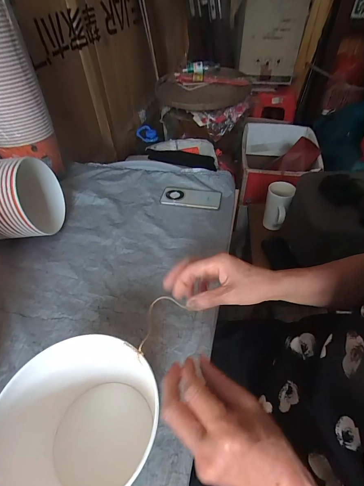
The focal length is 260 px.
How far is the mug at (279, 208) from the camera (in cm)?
86.1
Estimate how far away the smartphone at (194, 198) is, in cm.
71.9
